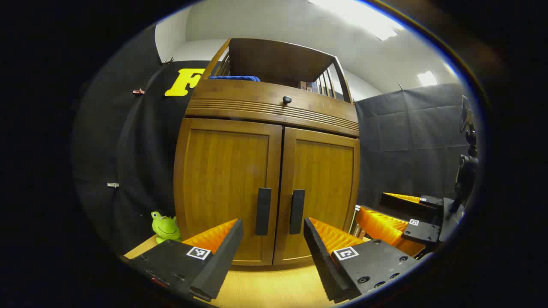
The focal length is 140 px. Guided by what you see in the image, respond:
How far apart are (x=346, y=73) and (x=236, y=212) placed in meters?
2.545

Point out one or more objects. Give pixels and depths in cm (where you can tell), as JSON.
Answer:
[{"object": "blue cloth", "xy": [234, 77]}, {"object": "green frog toy", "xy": [165, 227]}, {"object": "round knob", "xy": [287, 99], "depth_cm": 36.0}, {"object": "floor", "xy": [274, 286]}]

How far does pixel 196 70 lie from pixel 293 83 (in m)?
0.763

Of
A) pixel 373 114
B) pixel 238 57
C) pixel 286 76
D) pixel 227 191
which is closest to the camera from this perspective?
pixel 227 191

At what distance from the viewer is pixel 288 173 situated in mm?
360

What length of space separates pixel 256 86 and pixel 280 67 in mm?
515

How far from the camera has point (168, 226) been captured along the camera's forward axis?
1.082 ft

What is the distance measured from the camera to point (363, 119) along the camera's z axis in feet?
3.704

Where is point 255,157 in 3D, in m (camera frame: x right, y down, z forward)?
(-0.044, 0.003, 0.351)

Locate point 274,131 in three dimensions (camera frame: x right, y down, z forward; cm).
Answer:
(0.6, -7.6, 36.4)

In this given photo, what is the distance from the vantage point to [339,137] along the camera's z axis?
0.401 meters

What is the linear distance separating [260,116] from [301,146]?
0.477 ft

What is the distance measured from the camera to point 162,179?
0.625 metres

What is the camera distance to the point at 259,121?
0.366 meters

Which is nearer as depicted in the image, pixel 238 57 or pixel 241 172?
pixel 241 172

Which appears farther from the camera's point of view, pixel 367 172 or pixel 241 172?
pixel 367 172

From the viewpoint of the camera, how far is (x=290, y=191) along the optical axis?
1.162ft

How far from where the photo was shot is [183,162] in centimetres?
30.0
